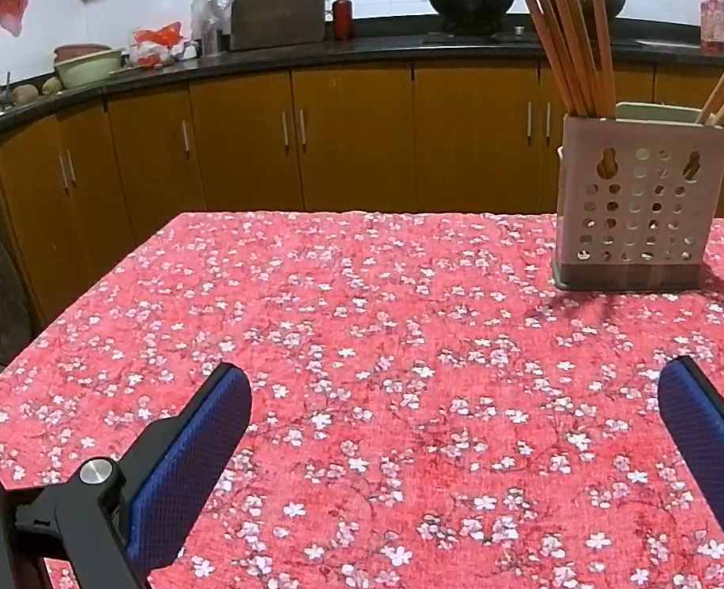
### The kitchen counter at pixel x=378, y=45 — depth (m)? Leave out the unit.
1.431

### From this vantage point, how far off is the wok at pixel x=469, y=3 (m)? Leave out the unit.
1.369

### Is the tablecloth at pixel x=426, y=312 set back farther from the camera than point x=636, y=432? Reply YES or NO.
YES

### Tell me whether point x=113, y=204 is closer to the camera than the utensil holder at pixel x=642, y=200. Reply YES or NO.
NO

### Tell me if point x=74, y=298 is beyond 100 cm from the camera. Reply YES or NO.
YES

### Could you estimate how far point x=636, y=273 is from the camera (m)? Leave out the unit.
0.359

